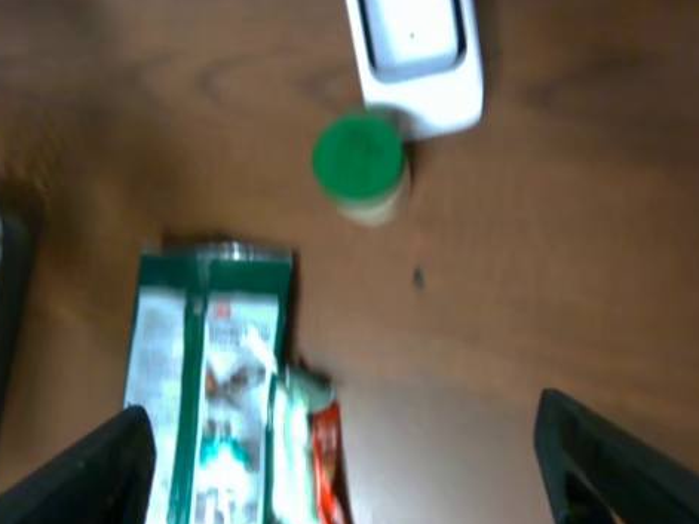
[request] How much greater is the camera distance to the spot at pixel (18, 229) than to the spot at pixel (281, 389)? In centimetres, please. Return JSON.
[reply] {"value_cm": 7.0}
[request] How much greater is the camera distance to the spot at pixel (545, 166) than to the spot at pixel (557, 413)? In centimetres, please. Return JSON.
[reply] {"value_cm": 30.5}
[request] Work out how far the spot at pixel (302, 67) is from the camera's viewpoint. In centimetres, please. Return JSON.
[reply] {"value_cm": 44.3}
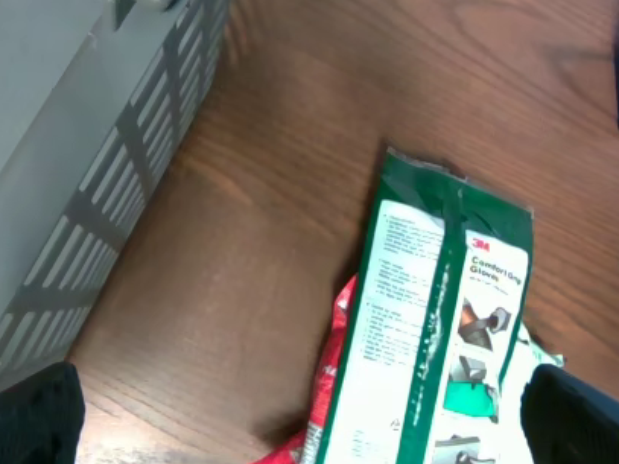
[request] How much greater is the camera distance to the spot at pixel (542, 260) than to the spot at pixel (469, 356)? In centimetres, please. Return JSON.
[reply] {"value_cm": 7.6}
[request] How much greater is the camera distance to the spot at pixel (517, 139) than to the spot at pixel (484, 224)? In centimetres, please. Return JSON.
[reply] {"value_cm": 6.1}
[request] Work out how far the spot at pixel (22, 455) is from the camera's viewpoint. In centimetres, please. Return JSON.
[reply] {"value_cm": 8.1}
